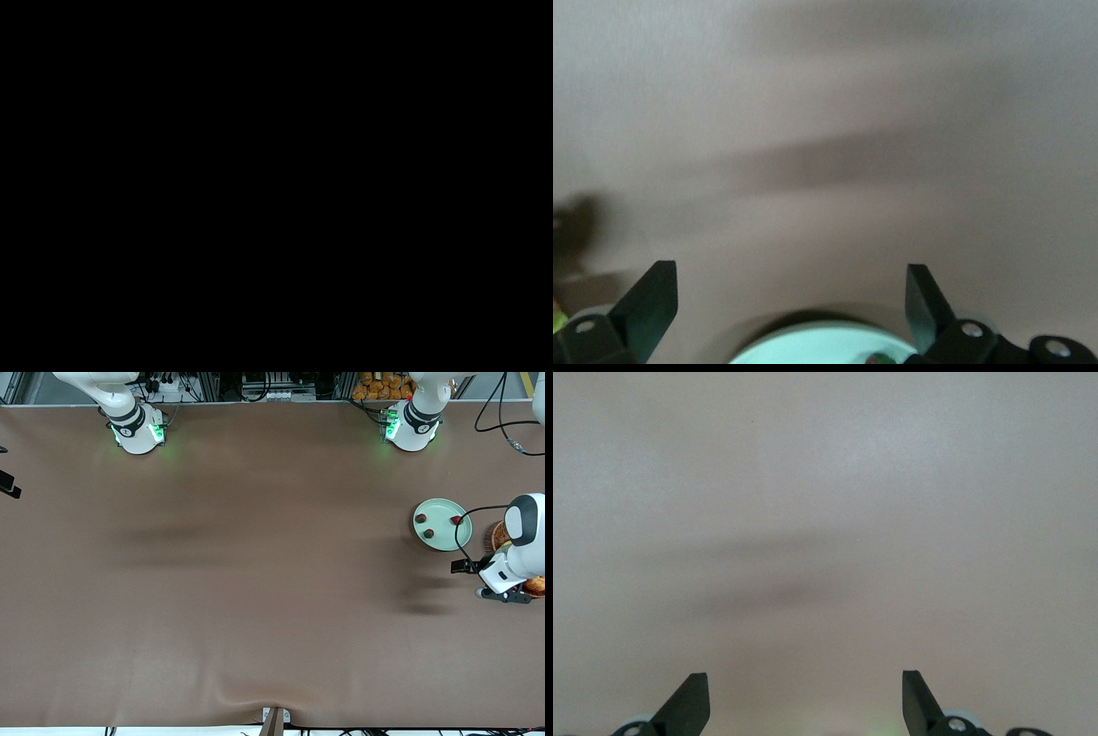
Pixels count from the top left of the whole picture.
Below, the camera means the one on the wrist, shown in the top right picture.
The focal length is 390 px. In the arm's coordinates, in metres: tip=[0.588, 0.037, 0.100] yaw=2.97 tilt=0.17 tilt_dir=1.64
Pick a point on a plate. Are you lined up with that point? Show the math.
Plate: at (805, 359)
Going straight down, the gripper lands at: (794, 190)
Gap right in the picture ≈ 0.003 m
Gap up in the picture ≈ -0.144 m
Picture right, in the arm's axes = (cos(yaw), sin(yaw)) = (cos(2.97), sin(2.97)) = (-0.985, 0.171)
Picture up, in the arm's axes = (-sin(yaw), cos(yaw)) = (-0.171, -0.985)
Move = gap right × picture right + gap up × picture up = 0.003 × (-0.985, 0.171) + (-0.144) × (-0.171, -0.985) = (0.022, 0.142) m
Goal = tip + move = (0.588, 0.037) + (0.022, 0.142) = (0.610, 0.179) m
Distance to move = √(0.022² + 0.142²) = 0.144 m
Lined up (within 0.02 m)? 0.144 ≥ 0.02, so no
